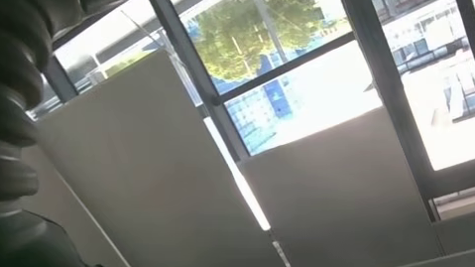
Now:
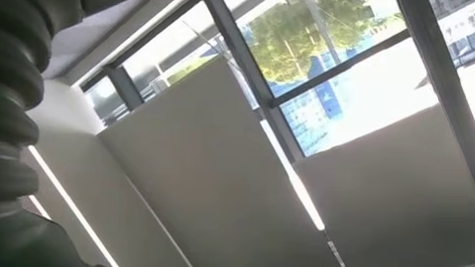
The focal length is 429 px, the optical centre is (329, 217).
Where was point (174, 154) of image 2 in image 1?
[112, 149]
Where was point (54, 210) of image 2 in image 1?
out of view
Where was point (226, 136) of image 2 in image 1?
[169, 132]
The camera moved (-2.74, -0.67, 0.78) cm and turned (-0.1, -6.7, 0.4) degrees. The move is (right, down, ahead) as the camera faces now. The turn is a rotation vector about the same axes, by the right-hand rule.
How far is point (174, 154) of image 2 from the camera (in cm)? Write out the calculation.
Same point in image 1: (112, 149)
Lens distortion: small
With the camera's turn undone = (112, 149) rotated by (0.1, 6.7, -0.4) degrees = (171, 153)
Disparity in x = 171 - 174 = -3 px, too small to triangulate
Depth by eye ≈ 386.8 cm
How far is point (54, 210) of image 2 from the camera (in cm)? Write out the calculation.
Same point in image 1: out of view, so can't triangulate
Depth by eye ≈ 341.2 cm
